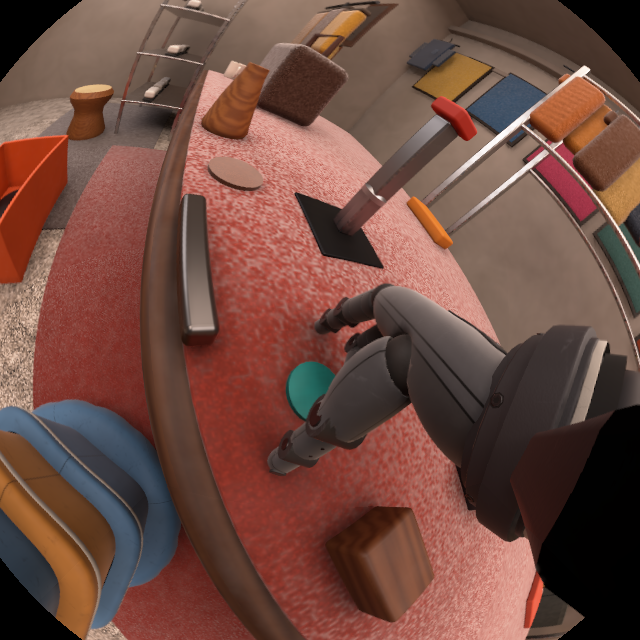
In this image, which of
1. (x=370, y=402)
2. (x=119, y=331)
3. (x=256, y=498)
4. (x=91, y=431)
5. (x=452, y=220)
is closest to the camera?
(x=370, y=402)

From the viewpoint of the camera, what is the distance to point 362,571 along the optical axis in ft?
0.286

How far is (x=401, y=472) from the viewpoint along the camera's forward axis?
0.189 m

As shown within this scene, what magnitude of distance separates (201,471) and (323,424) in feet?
0.281

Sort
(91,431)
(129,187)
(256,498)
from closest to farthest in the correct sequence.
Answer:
(256,498) < (91,431) < (129,187)

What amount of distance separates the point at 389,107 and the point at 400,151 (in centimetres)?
352.6

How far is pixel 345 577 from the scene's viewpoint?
97 millimetres

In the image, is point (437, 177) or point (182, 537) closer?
point (182, 537)

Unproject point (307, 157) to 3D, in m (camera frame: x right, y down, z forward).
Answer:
(-0.029, -0.371, 0.462)

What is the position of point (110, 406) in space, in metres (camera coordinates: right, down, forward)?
(-0.685, 0.283, 0.537)

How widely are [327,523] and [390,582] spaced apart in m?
0.066

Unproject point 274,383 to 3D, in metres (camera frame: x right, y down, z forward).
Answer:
(-0.032, 0.045, 0.166)

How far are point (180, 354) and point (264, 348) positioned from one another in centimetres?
6.2

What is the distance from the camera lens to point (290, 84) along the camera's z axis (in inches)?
18.17

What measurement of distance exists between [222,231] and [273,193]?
0.127 metres

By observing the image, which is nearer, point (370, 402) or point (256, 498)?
point (370, 402)

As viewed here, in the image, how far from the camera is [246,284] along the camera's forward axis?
0.194 m

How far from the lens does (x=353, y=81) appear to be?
2.092m

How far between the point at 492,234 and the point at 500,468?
2390mm

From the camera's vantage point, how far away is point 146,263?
15.5 centimetres

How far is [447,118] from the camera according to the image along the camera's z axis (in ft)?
0.588

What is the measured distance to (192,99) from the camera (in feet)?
1.148
